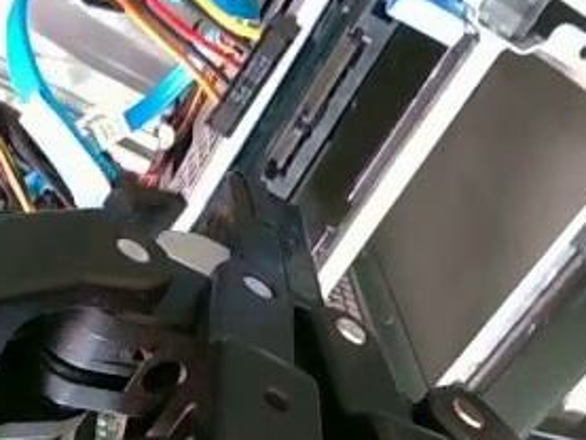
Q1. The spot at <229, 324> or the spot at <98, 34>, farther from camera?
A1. The spot at <98, 34> is the more distant one.

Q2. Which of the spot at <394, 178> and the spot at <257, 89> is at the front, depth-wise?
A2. The spot at <257, 89> is closer.

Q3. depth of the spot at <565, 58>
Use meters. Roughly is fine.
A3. Somewhere near 0.20 m.

